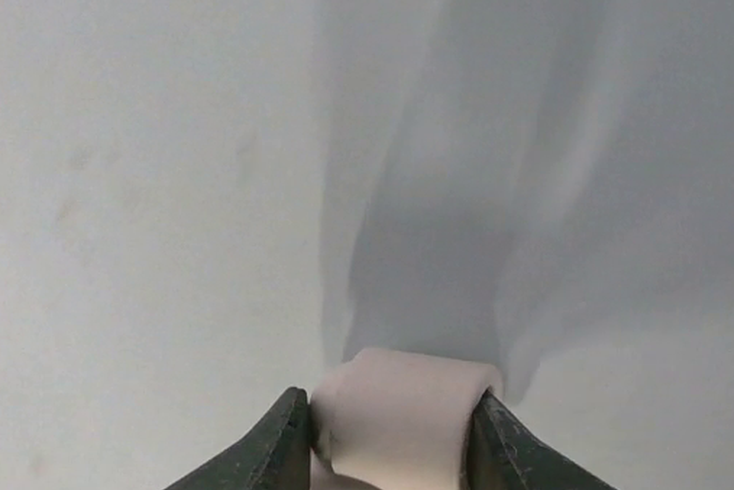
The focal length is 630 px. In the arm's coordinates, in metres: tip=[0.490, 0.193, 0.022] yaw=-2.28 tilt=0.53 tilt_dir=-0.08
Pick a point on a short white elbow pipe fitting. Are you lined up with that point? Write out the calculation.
Short white elbow pipe fitting: pixel (395, 400)
Spot straight below the gripper: (391, 400)
Error right in the picture ≈ 0.006 m
Error up in the picture ≈ 0.010 m
Picture right, in the arm's axes = (cos(yaw), sin(yaw)) = (cos(-2.28), sin(-2.28)) = (-0.651, -0.759)
Picture up, in the arm's axes = (-sin(yaw), cos(yaw)) = (0.759, -0.651)
Move = error right × picture right + error up × picture up = 0.006 × (-0.651, -0.759) + 0.010 × (0.759, -0.651) = (0.004, -0.011) m
Goal = tip + move = (0.490, 0.193) + (0.004, -0.011) = (0.494, 0.182) m
Length of the move = √(0.004² + (-0.011)²) = 0.012 m
Lined up (within 0.02 m)? 0.012 < 0.02, so yes
